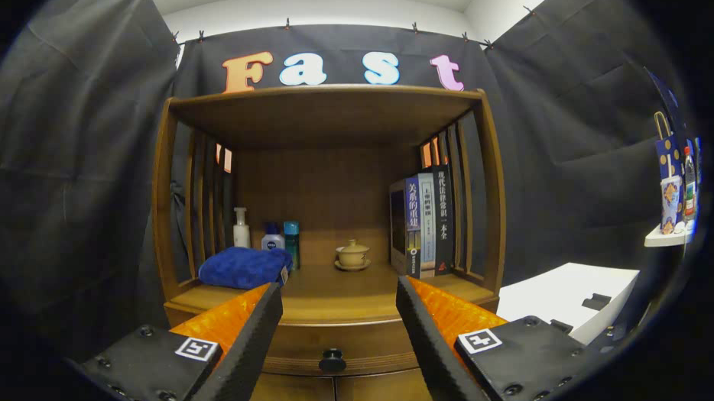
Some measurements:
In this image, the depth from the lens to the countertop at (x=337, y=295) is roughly 0.455 m.
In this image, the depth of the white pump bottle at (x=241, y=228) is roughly 0.644 m.
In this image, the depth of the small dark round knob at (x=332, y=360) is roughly 0.308 m.
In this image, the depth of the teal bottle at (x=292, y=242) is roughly 0.650 m.
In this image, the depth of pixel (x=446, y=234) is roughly 0.540 m.
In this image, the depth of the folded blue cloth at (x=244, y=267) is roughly 0.465 m.
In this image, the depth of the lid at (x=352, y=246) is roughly 0.637 m.
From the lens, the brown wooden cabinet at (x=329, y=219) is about 0.724 m away.
